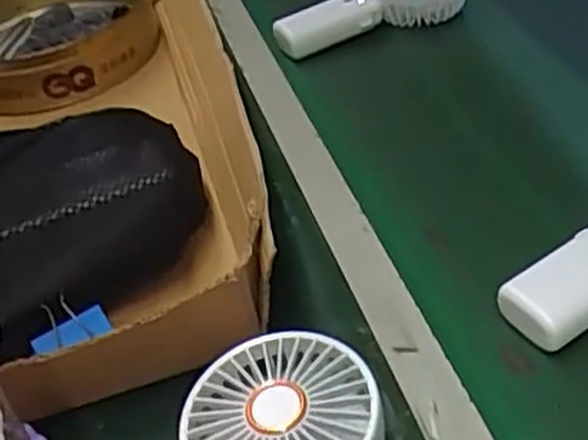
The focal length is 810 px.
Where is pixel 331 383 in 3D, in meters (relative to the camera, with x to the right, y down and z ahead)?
(0.017, 0.074, 0.368)

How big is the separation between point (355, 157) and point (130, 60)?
0.23 m

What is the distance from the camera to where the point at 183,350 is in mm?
421

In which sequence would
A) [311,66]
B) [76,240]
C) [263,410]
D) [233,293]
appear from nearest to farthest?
[263,410] → [233,293] → [76,240] → [311,66]

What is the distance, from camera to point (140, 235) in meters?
0.47

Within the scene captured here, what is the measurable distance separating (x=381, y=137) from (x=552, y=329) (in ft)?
1.22

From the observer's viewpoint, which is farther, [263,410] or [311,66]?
[311,66]

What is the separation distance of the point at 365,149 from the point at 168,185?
1.037 feet

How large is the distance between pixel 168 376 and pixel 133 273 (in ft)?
0.22

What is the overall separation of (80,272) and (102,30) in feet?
0.92

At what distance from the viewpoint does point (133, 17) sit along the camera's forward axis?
668 millimetres

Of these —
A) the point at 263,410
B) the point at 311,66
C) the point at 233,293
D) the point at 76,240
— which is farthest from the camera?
the point at 311,66

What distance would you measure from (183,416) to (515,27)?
21.31 inches

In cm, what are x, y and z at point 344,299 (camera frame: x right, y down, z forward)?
(2.8, 4.4, 45.7)

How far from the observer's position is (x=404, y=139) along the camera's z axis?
2.526 feet

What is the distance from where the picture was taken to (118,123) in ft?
1.67

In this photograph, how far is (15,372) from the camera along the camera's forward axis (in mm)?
384

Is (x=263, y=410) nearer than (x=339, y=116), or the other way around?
(x=263, y=410)

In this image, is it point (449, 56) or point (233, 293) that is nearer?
point (233, 293)

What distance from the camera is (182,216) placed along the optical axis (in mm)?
488

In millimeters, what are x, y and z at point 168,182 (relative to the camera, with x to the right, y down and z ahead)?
(-74, -23, 486)

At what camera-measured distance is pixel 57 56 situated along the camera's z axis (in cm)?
62.1

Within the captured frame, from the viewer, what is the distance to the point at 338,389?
0.36m
